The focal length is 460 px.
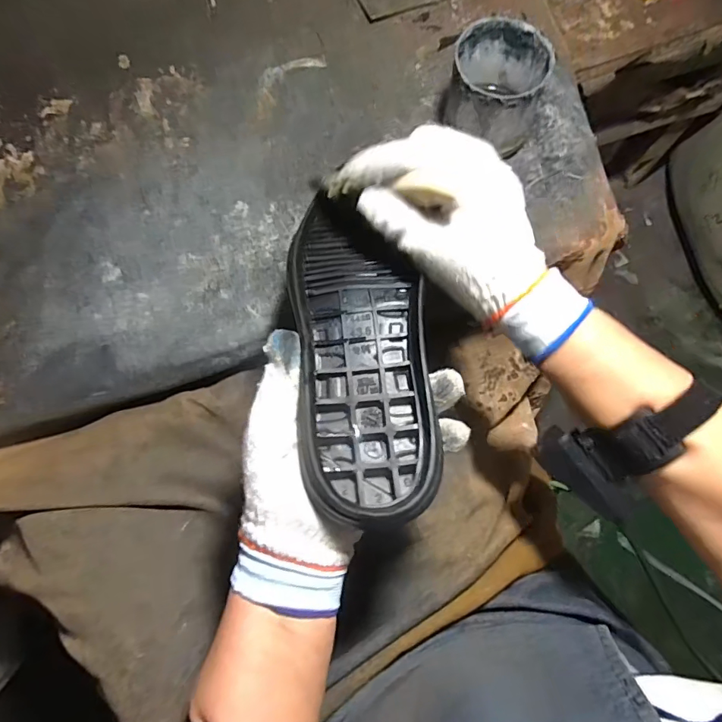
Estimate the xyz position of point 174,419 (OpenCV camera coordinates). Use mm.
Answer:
(-188, 58, 467)

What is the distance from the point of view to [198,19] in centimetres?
56.3

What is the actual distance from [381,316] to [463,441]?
0.099 metres

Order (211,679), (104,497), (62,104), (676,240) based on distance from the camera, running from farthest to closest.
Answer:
(676,240) → (62,104) → (104,497) → (211,679)

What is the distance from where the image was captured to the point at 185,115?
1.699 feet

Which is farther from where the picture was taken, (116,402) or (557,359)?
(116,402)

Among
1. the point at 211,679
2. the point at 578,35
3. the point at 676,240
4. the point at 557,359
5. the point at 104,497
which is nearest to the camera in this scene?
the point at 211,679

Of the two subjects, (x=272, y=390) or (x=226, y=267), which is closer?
(x=272, y=390)

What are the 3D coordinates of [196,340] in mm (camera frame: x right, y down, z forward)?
(-158, -19, 445)

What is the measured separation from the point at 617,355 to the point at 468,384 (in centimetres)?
27.6

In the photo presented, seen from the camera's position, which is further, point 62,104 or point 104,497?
point 62,104

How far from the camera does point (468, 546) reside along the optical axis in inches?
16.31

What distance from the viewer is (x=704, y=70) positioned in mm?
728

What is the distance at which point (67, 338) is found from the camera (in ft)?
1.456

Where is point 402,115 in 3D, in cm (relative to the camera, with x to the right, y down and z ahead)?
(4.5, -26.9, 50.8)

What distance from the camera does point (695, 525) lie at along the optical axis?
288mm

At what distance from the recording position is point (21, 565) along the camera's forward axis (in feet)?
1.393

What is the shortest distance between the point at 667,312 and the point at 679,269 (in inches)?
4.85

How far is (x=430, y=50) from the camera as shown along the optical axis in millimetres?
532

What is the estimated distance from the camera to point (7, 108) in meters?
0.536

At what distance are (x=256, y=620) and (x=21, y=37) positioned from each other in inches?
28.27

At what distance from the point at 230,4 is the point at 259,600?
659mm

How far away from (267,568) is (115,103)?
53.3 cm
